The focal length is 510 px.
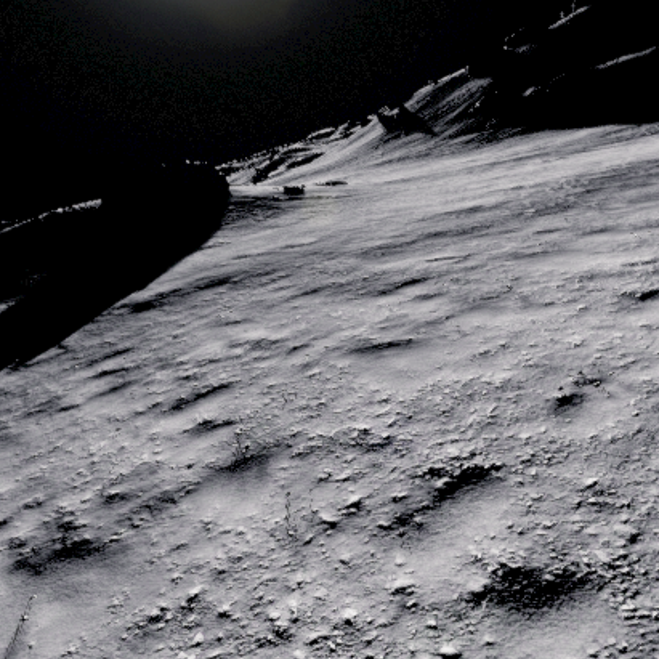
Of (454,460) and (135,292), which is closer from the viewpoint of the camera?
(454,460)

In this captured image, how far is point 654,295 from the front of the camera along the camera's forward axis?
20.3ft

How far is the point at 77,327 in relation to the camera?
13.4 metres

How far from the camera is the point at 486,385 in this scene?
17.1 ft

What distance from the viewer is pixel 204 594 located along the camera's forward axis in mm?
3756

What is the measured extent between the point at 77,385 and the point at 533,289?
776 cm

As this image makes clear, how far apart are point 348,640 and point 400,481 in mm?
1377

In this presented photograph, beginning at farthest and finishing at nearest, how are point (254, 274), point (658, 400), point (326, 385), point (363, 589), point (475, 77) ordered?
point (475, 77)
point (254, 274)
point (326, 385)
point (658, 400)
point (363, 589)

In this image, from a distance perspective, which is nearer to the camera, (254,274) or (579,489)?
(579,489)

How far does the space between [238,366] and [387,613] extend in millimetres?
5037

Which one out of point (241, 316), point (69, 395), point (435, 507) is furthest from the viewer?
point (241, 316)

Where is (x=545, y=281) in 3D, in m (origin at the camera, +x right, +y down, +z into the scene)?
(3.32, -0.75, 7.68)

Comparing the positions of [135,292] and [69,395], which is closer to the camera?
[69,395]

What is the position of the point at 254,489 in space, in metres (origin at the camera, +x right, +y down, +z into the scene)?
(-0.67, 1.44, 4.75)

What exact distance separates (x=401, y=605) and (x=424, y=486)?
1062 mm

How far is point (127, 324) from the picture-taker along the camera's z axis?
40.6ft

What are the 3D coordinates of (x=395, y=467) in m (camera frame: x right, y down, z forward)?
(0.57, 1.17, 4.43)

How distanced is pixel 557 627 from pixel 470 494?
3.80 ft

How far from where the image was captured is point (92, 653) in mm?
3576

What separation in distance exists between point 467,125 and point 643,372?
55.5m

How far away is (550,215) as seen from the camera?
476 inches

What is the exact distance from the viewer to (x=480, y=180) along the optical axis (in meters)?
22.4

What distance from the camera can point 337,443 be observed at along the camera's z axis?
5.04 metres
